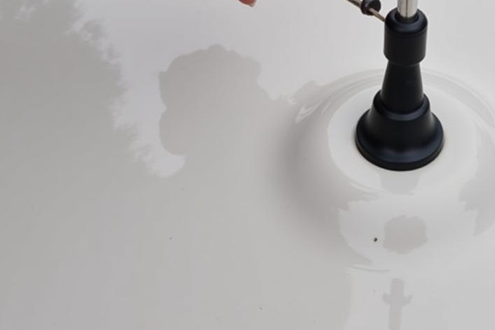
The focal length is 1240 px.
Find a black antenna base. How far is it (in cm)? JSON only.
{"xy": [402, 104], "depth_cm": 70.3}
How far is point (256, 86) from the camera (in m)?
0.756
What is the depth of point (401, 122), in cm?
69.4
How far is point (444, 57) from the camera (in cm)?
76.7
